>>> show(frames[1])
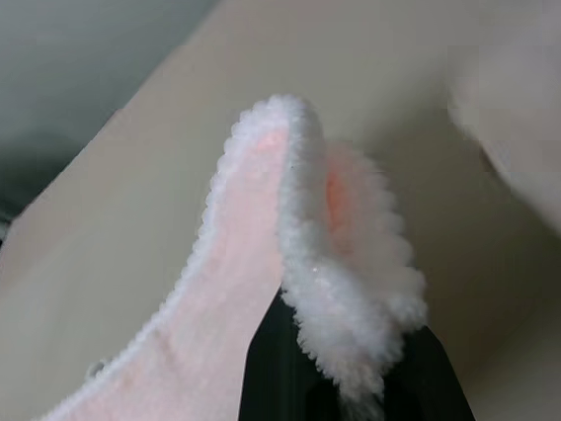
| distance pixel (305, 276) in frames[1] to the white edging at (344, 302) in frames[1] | 0.8 cm |
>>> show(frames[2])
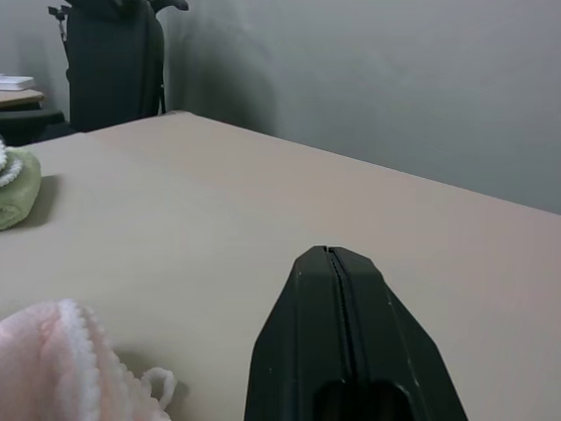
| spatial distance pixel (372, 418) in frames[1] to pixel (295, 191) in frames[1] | 4.3 cm |
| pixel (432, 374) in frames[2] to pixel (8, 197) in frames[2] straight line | 43.4 cm |
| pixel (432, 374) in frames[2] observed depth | 6.0 cm |
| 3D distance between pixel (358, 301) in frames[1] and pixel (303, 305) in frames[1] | 0.9 cm |
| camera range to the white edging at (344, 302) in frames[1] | 6.2 cm |
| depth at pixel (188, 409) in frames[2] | 18.8 cm |
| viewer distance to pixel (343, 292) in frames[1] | 6.3 cm |
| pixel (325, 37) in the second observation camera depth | 83.2 cm |
